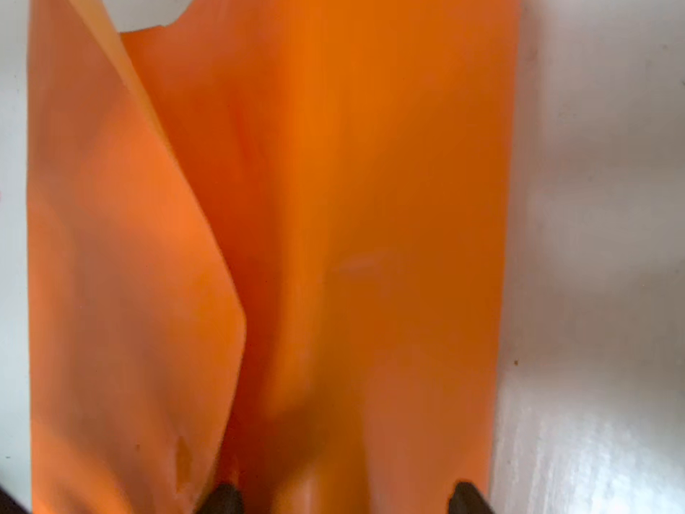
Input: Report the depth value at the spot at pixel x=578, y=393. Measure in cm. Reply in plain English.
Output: The z-distance from the camera to the spot at pixel x=578, y=393 is 13.5 centimetres.
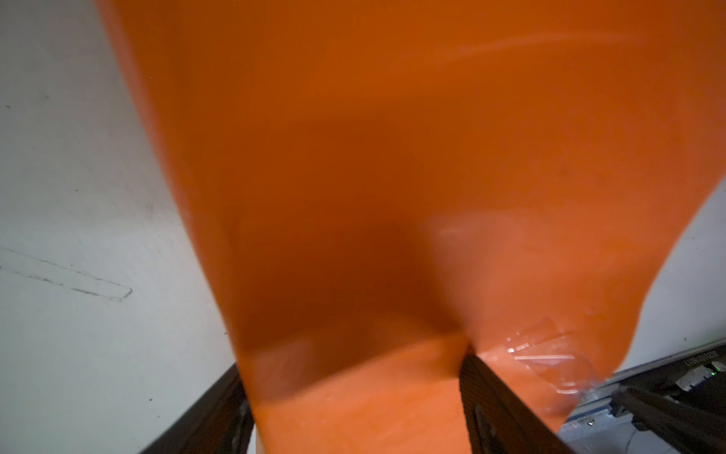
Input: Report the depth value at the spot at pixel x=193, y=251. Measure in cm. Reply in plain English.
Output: The z-distance from the camera to the spot at pixel x=193, y=251 is 13.2 centimetres.
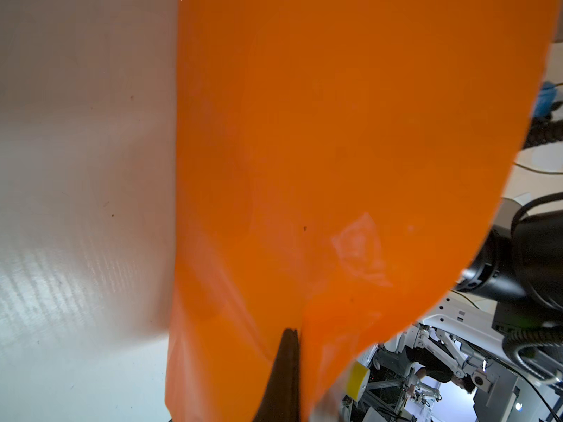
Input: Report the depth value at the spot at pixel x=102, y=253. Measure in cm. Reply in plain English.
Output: The z-distance from the camera to the spot at pixel x=102, y=253 is 17.3 centimetres.
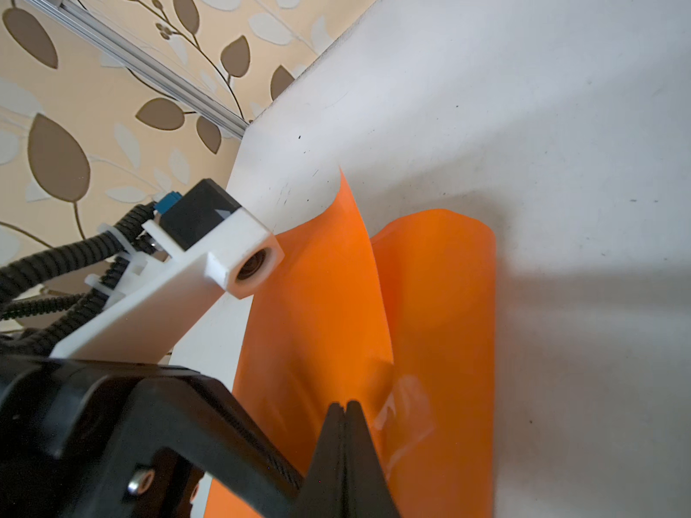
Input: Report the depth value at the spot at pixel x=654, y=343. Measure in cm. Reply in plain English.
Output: The z-distance from the camera to the spot at pixel x=654, y=343 is 11.6 centimetres.
